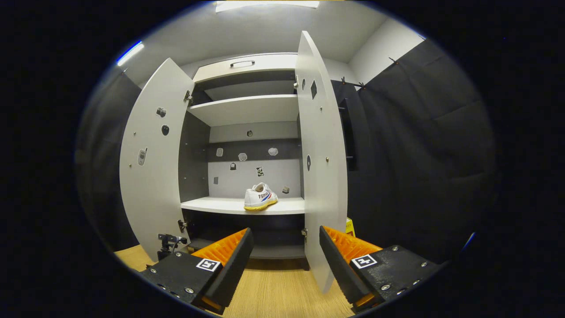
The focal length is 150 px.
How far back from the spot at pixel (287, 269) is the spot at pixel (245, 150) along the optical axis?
around 30.3 centimetres

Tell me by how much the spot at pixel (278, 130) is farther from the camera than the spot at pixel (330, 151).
around 54.2 centimetres

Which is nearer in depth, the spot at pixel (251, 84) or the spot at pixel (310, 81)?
the spot at pixel (310, 81)

